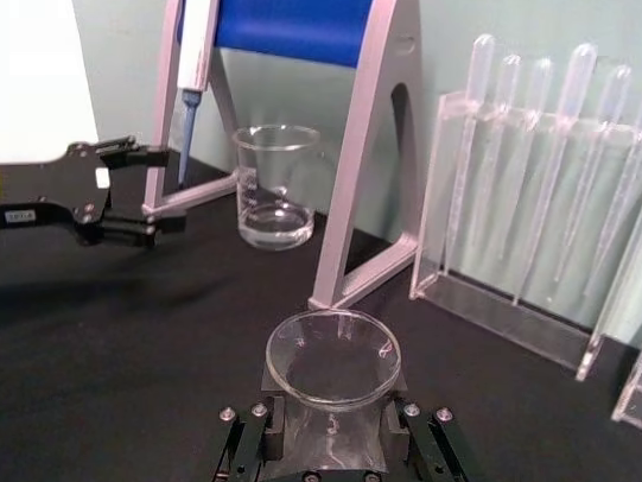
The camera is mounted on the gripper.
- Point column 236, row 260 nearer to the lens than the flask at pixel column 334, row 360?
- nope
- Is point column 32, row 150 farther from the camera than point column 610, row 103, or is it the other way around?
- point column 32, row 150
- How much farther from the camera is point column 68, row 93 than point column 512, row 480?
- 0.66 metres
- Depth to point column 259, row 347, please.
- 0.38 metres
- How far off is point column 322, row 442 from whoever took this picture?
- 0.14 metres
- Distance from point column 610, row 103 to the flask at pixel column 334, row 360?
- 0.26 metres
